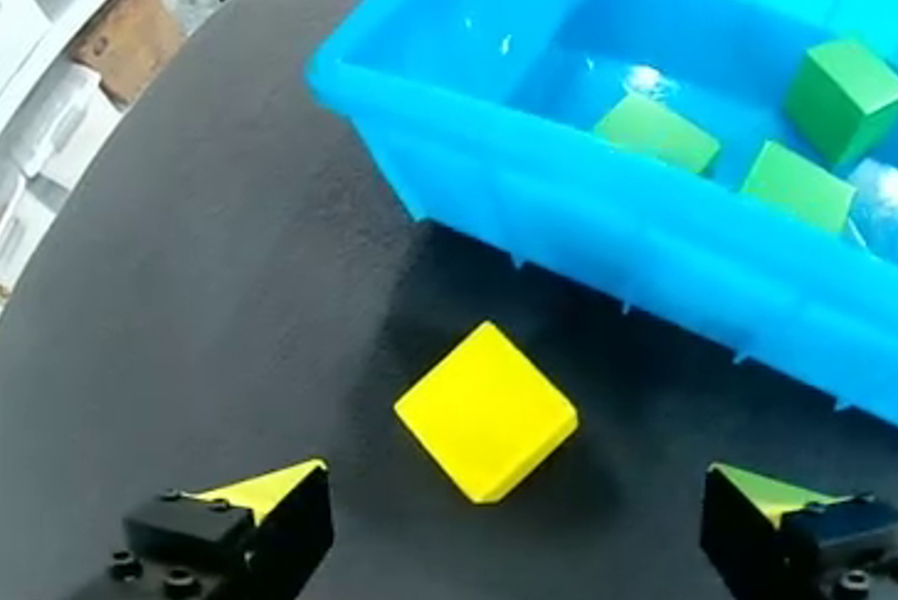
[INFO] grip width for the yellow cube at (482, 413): 3.1cm
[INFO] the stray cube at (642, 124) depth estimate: 13.0cm
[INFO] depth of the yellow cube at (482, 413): 11.3cm
